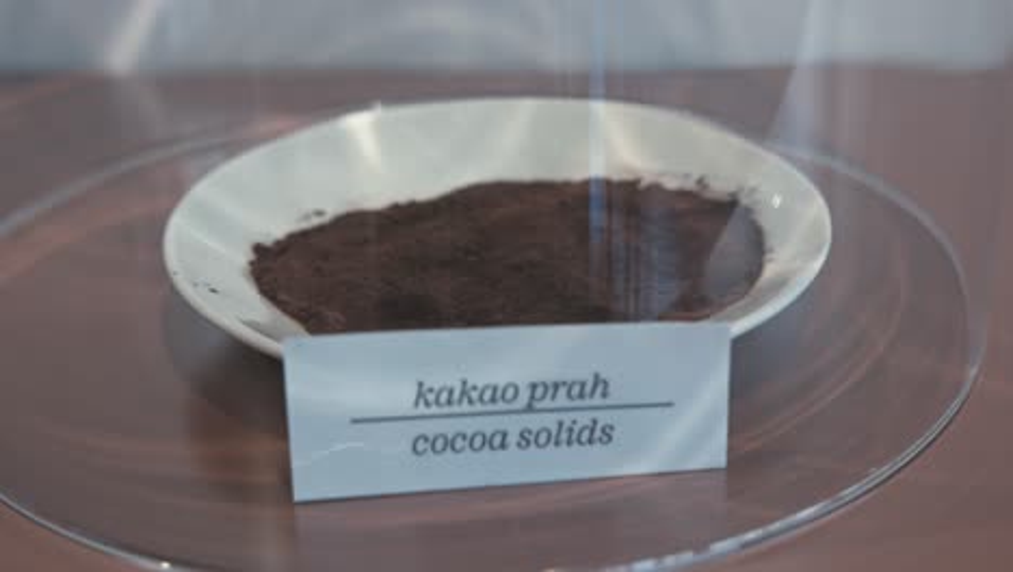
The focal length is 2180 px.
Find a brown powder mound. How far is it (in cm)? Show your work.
Pixel: (516, 258)
Opposite edges: (252, 271), (762, 245)
Size in pixels = sqrt((762 - 252)^2 + (271 - 245)^2) = 511 px
True size: about 10.6 cm
Distance = focal length * true size / size in pixels = 2180 * 10.6 / 511 = 45.2 cm
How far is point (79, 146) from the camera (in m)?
0.581
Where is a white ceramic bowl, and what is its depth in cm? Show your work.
Pixel: (470, 157)
Opposite edges: (172, 215), (795, 170)
Size in pixels = sqrt((795 - 172)^2 + (215 - 170)^2) = 625 px
True size: about 14.5 cm
Distance = focal length * true size / size in pixels = 2180 * 14.5 / 625 = 50.6 cm
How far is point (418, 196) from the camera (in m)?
0.502
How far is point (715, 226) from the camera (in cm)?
47.0
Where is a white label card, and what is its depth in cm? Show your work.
Pixel: (505, 406)
Opposite edges: (288, 419), (726, 393)
Size in pixels = sqrt((726 - 288)^2 + (419 - 393)^2) = 439 px
True size: about 8.1 cm
Distance = focal length * true size / size in pixels = 2180 * 8.1 / 439 = 40.2 cm
